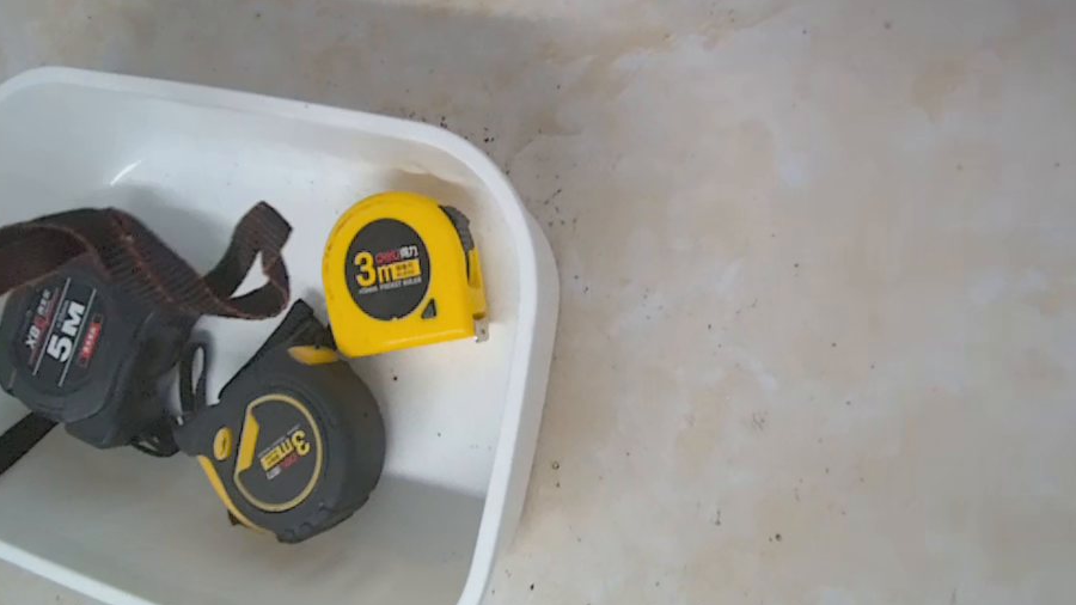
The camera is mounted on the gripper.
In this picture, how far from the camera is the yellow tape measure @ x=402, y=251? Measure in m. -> 0.283 m.
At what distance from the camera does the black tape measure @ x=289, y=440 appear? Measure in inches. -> 11.2 in.
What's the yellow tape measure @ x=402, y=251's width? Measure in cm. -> 5.8 cm.
